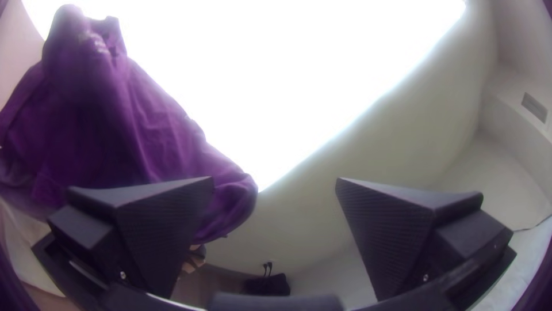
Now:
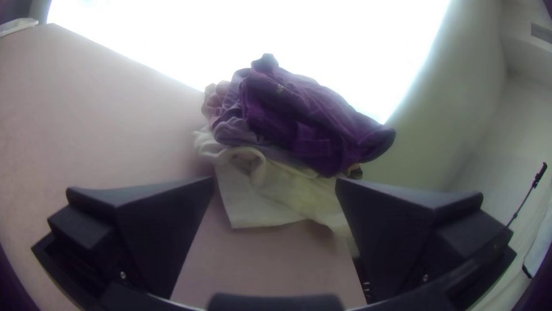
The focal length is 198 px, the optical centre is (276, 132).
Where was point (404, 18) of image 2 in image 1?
[380, 30]
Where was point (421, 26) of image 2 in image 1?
[400, 49]
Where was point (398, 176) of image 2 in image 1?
[316, 213]
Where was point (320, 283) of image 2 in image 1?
out of view
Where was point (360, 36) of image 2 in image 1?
[305, 34]
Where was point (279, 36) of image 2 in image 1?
[188, 11]
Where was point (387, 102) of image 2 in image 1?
[320, 131]
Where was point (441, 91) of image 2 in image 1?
[398, 134]
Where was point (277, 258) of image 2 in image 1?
out of view
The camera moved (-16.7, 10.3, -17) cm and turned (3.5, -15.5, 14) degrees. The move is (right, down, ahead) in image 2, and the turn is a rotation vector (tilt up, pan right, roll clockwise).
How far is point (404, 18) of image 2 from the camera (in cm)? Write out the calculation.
In image 1: (380, 30)
Lens distortion: too large to triangulate
Estimated depth ≈ 56.3 cm
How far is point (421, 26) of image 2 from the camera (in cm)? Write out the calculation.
In image 1: (400, 49)
Lens distortion: too large to triangulate
Estimated depth ≈ 57.2 cm
